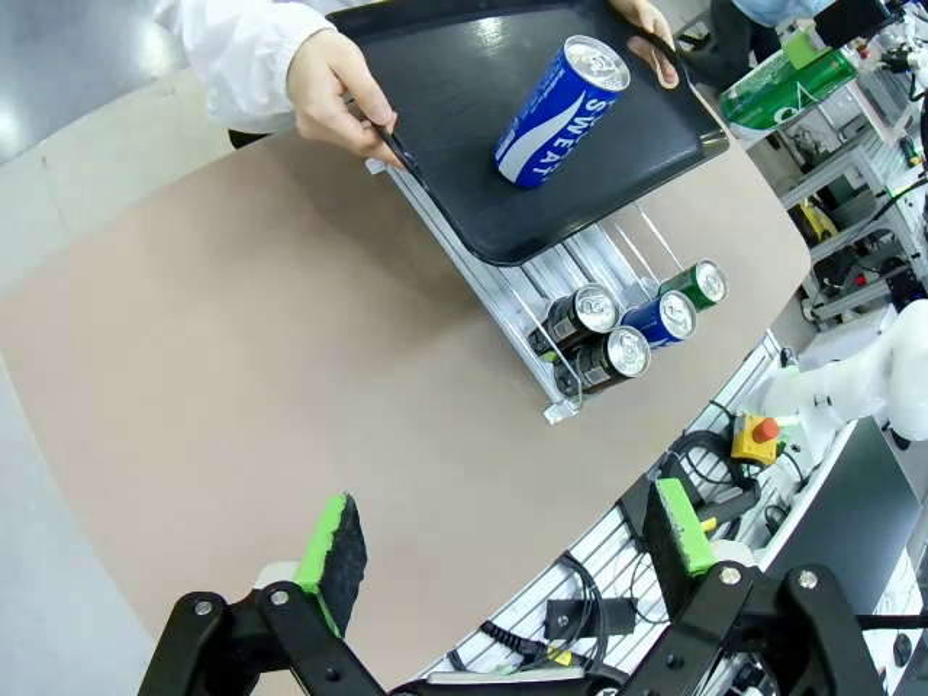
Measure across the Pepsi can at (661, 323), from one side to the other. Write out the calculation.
Real span ≈ 5.0 cm
Edge pixels: (650, 300), (672, 343)
Span in the image = √((672 − 650)² + (343 − 300)²) = 48 px
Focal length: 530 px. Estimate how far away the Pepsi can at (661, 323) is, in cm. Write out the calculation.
Distance = focal length × real span ÷ span in the image = 530 × 5.0 ÷ 48 = 55.2 cm
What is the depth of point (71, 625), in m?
0.94
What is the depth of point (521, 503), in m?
0.56
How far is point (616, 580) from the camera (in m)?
0.72
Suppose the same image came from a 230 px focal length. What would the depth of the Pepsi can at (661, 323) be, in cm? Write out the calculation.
Distance = focal length × real span ÷ span in the image = 230 × 5.0 ÷ 48 = 24.0 cm
